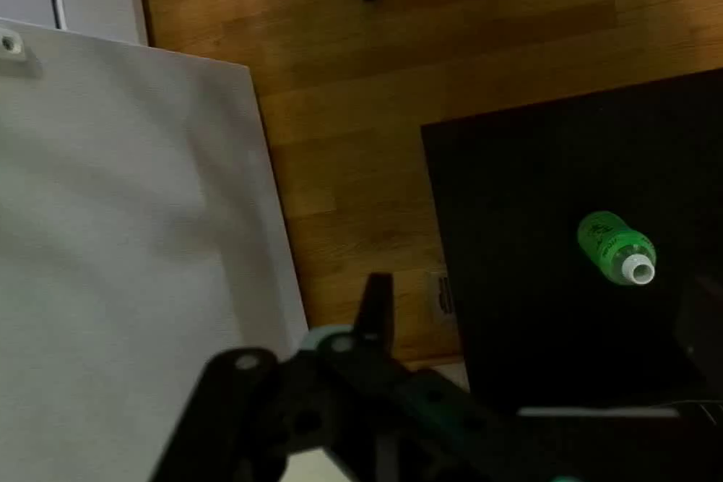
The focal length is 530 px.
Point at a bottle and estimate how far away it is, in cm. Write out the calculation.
Position in the image: (607, 243)
Edge pixels: (601, 272), (632, 228)
Apparent size = sqrt((632 - 601)^2 + (272 - 228)^2) = 54 px
Real size ≈ 6.2 cm
Depth = focal length * real size / apparent size = 530 * 6.2 / 54 = 60.9 cm
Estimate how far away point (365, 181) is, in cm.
124.5
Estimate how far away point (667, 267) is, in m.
0.78
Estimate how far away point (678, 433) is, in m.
0.09
